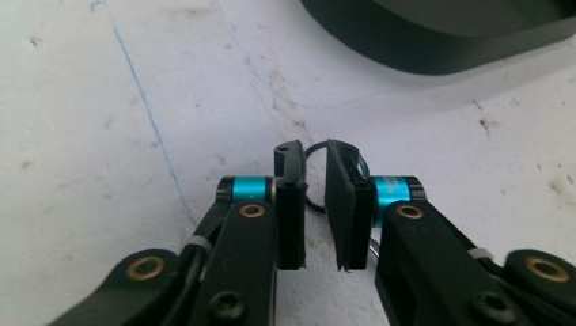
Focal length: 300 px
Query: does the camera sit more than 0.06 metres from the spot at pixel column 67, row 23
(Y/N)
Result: Y.
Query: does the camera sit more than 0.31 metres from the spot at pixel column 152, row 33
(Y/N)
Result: N.
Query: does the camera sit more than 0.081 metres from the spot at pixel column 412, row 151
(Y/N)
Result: Y.
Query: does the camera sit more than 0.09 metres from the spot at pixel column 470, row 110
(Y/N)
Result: Y.
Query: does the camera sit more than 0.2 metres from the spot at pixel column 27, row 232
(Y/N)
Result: N.
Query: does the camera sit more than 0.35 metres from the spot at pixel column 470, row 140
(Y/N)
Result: N.
